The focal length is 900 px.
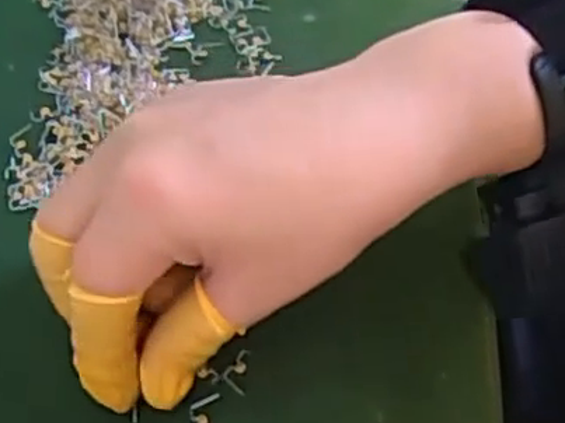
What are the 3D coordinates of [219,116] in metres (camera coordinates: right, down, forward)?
(-0.017, -0.025, 0.240)

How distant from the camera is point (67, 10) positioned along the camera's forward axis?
1.269 ft

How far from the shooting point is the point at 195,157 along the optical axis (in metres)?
0.23

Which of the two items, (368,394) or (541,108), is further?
(368,394)

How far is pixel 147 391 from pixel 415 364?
3.28 inches

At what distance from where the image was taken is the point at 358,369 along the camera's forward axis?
0.935 ft

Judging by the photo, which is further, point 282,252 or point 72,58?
point 72,58

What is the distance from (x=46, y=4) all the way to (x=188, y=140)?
19.3 cm

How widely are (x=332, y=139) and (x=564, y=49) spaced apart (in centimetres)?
7.2

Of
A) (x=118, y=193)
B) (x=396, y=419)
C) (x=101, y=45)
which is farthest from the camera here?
(x=101, y=45)

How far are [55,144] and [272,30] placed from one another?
10.4 cm

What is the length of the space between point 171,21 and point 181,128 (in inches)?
6.06

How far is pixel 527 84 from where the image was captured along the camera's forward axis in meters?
0.25

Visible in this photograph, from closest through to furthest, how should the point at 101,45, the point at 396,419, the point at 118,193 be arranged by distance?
the point at 118,193 → the point at 396,419 → the point at 101,45

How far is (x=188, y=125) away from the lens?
0.777ft

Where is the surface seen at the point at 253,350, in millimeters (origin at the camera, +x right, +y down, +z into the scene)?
(-9, 44, 286)

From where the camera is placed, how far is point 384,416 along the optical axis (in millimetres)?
275

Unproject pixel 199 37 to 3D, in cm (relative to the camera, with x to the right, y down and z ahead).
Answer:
(-3.5, -7.3, 37.8)

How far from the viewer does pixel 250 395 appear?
0.28 meters

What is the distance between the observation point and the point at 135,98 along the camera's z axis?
13.69 inches

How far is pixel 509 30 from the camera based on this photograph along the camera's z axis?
24.8cm

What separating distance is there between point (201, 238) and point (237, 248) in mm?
10

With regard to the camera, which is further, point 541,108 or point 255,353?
point 255,353
